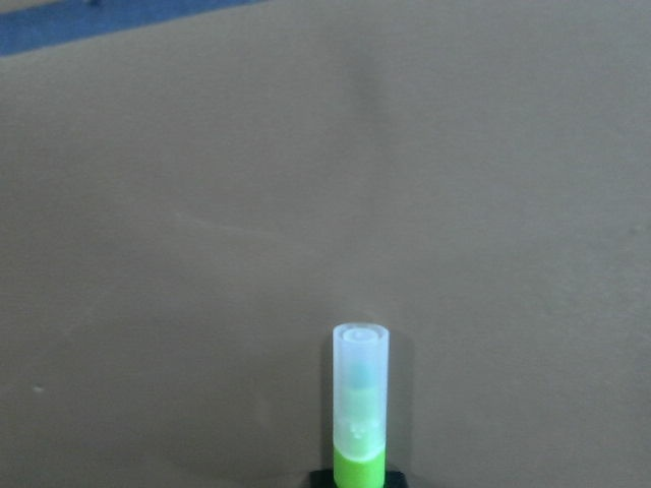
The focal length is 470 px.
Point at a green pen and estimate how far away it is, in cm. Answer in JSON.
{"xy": [360, 345], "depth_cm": 13.1}
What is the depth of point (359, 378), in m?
0.13
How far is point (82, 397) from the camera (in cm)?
15.1
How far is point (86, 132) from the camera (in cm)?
13.3
